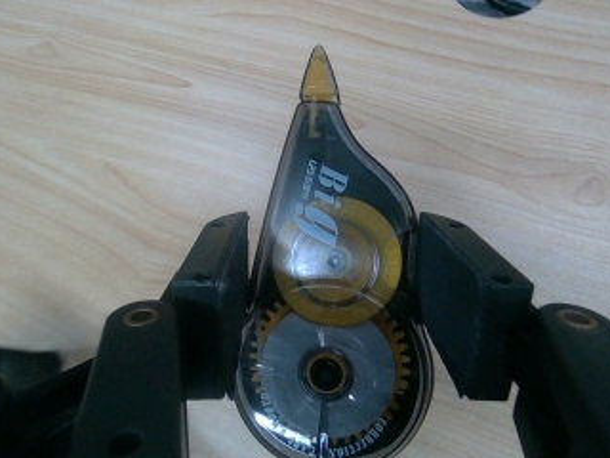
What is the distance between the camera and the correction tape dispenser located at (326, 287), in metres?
Roughly 0.093 metres from the viewpoint.

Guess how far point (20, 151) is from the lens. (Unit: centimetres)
It's roughly 22.7 centimetres from the lens.

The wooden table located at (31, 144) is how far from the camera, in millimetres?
About 228 millimetres from the camera.

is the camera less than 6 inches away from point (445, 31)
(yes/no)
no

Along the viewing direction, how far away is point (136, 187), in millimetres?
It's roughly 211 millimetres from the lens.

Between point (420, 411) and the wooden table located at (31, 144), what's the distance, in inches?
Roughly 9.6 inches in a straight line.

